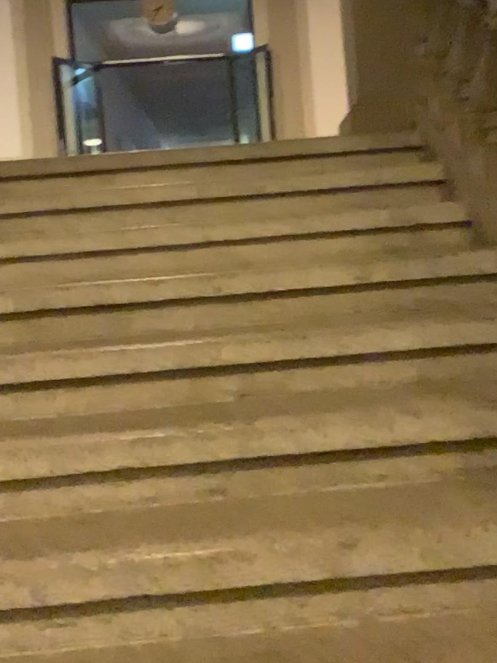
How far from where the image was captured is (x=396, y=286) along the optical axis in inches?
109

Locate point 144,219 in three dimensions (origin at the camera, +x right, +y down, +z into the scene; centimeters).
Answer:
(-33, -36, 321)

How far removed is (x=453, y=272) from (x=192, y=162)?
1.20 m

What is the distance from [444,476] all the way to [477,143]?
4.79ft

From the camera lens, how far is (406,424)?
7.18 ft

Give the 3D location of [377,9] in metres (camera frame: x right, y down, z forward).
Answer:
(0.52, -1.30, 3.98)

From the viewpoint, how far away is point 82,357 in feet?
8.21

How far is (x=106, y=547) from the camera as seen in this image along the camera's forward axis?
1870 millimetres

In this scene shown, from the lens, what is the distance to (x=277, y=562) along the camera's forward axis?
5.90 ft

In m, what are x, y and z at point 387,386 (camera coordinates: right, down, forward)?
(0.32, 0.12, 2.34)

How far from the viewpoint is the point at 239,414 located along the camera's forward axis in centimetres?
227

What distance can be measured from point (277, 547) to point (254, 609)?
11 centimetres

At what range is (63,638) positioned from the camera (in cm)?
180

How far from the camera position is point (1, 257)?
3078 mm

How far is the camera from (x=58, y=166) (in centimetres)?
377

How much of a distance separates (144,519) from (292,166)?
6.23 feet
